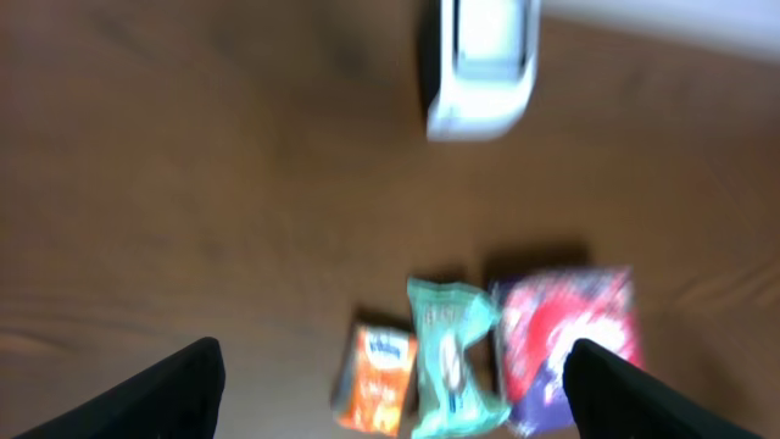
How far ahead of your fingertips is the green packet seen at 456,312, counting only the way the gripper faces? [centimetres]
19.1 centimetres
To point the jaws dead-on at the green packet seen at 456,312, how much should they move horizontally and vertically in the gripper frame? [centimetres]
right 5.3 centimetres, then down 14.1 centimetres
